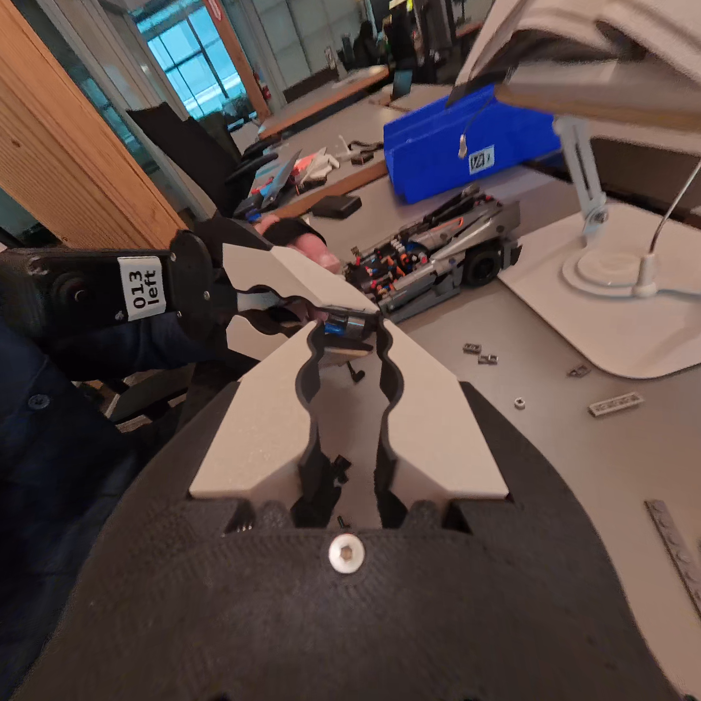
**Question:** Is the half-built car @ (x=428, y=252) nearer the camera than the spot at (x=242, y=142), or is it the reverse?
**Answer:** the half-built car @ (x=428, y=252)

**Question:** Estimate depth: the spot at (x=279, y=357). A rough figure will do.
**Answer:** about 0.10m

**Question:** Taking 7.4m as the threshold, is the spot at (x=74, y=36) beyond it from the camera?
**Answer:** no

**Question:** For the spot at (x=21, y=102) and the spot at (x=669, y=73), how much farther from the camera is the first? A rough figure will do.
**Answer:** about 0.33m

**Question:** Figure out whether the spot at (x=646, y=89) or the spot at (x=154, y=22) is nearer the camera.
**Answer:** the spot at (x=646, y=89)

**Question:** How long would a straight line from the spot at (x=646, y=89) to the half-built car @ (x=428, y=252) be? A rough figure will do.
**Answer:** about 0.20m

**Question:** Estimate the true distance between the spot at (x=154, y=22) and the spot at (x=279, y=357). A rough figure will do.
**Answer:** about 7.03m

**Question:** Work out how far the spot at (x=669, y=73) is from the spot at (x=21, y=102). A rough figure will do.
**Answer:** about 0.81m

